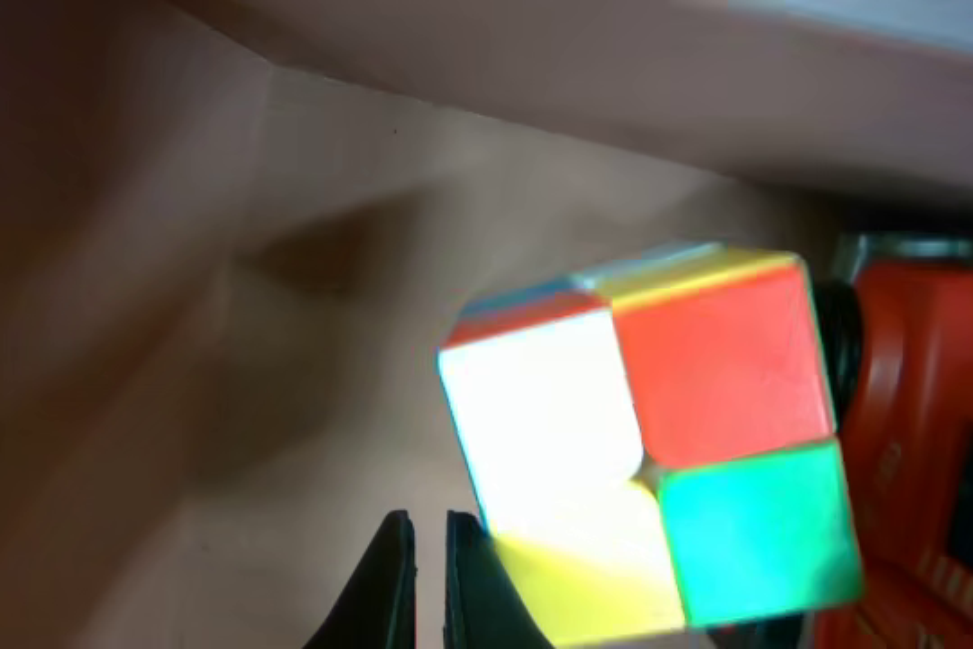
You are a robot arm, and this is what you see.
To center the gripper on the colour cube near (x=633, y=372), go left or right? right
